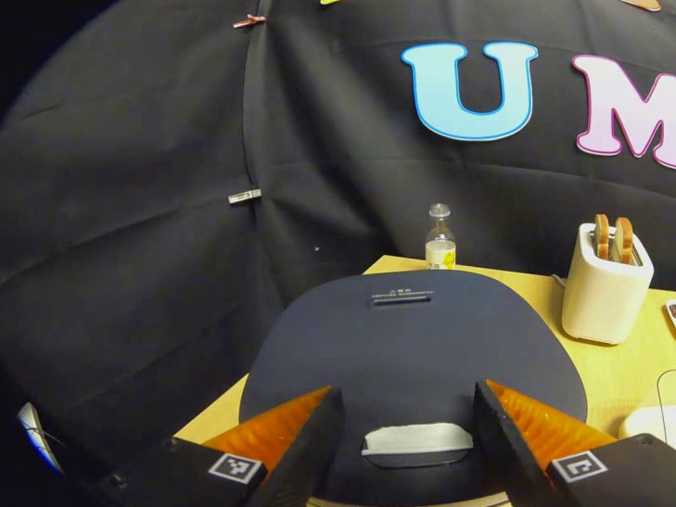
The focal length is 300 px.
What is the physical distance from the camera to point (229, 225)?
0.834 metres

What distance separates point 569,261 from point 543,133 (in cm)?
34.3

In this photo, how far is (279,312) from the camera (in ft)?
3.162

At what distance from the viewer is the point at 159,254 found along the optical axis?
672 millimetres

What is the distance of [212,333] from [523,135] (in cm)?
99.3

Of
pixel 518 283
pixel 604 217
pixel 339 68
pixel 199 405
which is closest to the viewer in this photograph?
pixel 604 217

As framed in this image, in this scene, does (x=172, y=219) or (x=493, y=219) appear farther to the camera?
(x=172, y=219)

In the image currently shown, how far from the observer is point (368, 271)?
72.8 centimetres

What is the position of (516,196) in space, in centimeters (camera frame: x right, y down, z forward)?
(38.0, -15.1, 55.1)

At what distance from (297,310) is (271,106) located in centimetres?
78.2

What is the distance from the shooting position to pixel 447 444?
116 mm

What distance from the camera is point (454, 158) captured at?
0.597 meters

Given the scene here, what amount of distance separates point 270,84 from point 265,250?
589mm

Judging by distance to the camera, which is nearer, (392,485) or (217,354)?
(392,485)

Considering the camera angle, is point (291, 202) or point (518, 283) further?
point (291, 202)

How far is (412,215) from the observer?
69.4 cm

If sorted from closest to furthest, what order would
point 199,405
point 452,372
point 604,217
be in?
point 452,372 → point 604,217 → point 199,405

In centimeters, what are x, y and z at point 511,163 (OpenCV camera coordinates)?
(36.0, -23.0, 53.3)

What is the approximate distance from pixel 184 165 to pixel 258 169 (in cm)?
23.2

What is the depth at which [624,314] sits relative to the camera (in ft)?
0.897

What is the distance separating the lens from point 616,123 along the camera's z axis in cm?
36.2

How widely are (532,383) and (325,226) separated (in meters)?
0.738

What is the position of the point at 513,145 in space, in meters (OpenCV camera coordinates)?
(0.359, -0.276, 0.516)
